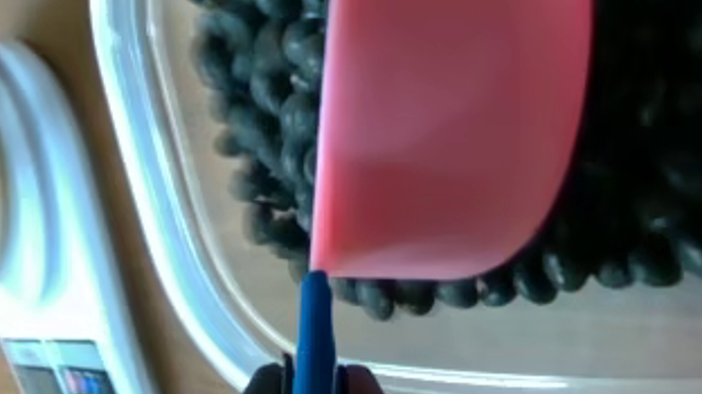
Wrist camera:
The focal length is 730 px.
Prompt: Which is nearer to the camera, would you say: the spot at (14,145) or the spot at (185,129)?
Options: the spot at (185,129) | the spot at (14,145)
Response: the spot at (185,129)

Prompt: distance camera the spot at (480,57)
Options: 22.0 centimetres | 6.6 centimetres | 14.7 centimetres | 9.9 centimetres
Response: 9.9 centimetres

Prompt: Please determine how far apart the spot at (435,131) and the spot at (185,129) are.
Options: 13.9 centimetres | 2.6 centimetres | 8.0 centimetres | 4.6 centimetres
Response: 8.0 centimetres

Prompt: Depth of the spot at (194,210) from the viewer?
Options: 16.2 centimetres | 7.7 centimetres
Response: 16.2 centimetres

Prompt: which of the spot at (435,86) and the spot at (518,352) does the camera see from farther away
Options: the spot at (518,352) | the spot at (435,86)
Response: the spot at (518,352)

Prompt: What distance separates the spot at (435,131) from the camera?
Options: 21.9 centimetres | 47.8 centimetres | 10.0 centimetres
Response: 10.0 centimetres

